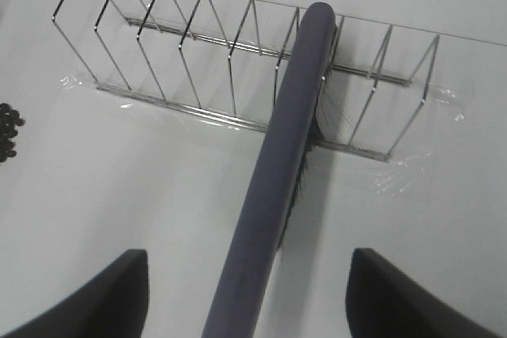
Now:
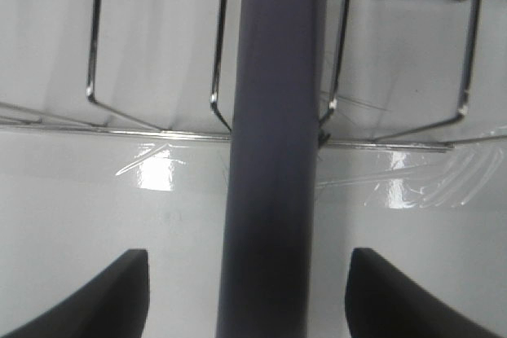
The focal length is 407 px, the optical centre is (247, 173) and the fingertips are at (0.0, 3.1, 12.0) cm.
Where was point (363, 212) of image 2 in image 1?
[338, 189]
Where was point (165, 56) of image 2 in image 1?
[244, 83]
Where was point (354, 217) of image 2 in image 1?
[332, 190]
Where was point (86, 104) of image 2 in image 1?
[196, 99]
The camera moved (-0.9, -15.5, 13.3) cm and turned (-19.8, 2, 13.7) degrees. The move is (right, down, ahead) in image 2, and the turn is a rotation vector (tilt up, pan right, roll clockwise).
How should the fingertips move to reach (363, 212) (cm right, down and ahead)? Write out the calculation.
Match in image 1: (338, 189)
Lens distortion: small
Corrected for the turn = (338, 189) rotated by (19.8, -2, -13.7) degrees = (312, 24)
Shift in y = 24 - 212 = -188 px
Pixels from centre = 24 - 173 = -149 px
Depth = (focal length × move down - pixels from centre × move ahead) / shift = (407 × (-15.5) - (-149) × 13.3) / (-188) = (-6308.5 - (-1981.7)) / (-188) = -4326.8 / (-188) = 23.0 cm
Right of the camera = (x - centre x) × depth / focal length = (363 - 247) × 23.0 / 407 = 6.6 cm
Down from the camera = (y - centre y) × depth / focal length = (212 - 173) × 23.0 / 407 = 2.2 cm
Offset = (right, down, depth) - fingertips = (6.6, 2.2, 23.0) - (0.0, 3.1, 12.0) = (6.6, -0.9, 11.0) cm
Between the fingers? no
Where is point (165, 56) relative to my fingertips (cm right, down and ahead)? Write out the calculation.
Match in image 1: (244, 83)
Lens distortion: small
Corrected for the turn = (244, 83) rotated by (19.8, -2, -13.7) degrees = (185, -77)
Shift in y = -77 - 56 = -133 px
Pixels from centre = -77 - 173 = -250 px
Depth = (focal length × move down - pixels from centre × move ahead) / shift = (407 × (-15.5) - (-250) × 13.3) / (-133) = (-6308.5 - (-3325)) / (-133) = -2983.5 / (-133) = 22.4 cm
Right of the camera = (x - centre x) × depth / focal length = (165 - 247) × 22.4 / 407 = -4.5 cm
Down from the camera = (y - centre y) × depth / focal length = (56 - 173) × 22.4 / 407 = -6.4 cm
Offset = (right, down, depth) - fingertips = (-4.5, -6.4, 22.4) - (0.0, 3.1, 12.0) = (-4.5, -9.5, 10.4) cm
Between the fingers? no
